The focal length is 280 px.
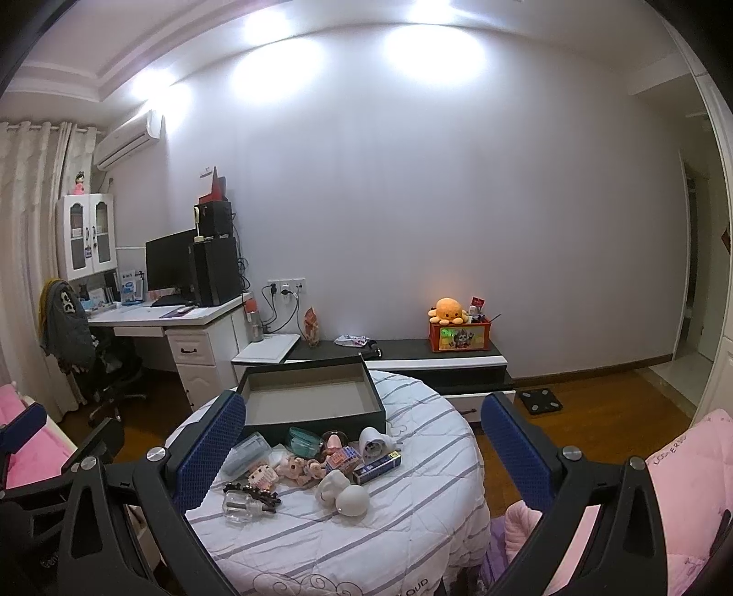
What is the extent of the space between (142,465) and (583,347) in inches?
88.93

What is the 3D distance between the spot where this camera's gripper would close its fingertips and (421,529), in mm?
267

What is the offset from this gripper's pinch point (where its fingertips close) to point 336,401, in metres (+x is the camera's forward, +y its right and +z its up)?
(0.427, -0.052, -0.142)

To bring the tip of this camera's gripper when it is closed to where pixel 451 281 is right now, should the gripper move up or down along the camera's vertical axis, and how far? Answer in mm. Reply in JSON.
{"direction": "up", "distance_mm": 223}

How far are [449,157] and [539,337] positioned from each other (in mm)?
1255

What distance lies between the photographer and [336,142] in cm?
139.2

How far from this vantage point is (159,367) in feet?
6.479

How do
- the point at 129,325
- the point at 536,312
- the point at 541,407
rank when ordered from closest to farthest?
the point at 129,325, the point at 541,407, the point at 536,312

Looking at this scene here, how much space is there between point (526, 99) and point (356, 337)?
1.925m

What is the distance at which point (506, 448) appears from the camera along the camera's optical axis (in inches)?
3.28

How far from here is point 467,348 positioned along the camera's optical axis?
142.7cm

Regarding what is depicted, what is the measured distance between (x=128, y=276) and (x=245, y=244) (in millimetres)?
1253

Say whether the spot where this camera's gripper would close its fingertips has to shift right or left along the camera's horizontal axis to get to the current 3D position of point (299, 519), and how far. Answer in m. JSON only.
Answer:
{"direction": "left", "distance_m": 0.080}

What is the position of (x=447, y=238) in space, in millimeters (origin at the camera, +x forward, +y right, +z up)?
(1492, 480, 425)

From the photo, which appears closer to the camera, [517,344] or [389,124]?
[389,124]

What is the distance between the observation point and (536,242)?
1.434 m

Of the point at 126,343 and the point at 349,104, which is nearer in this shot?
the point at 349,104

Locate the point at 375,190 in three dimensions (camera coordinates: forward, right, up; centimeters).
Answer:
(145.4, 7.9, 68.2)

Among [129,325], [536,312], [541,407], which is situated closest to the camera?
[129,325]

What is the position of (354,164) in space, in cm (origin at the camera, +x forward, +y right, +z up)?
(142.2, -4.0, 83.3)

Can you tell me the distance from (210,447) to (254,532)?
302 mm

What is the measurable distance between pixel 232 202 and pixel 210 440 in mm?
1796

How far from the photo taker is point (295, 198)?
1503mm

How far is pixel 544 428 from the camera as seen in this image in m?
1.232

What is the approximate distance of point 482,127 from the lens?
1283 millimetres

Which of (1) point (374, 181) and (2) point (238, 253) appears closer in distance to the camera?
(1) point (374, 181)

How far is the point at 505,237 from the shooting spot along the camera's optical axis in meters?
1.451
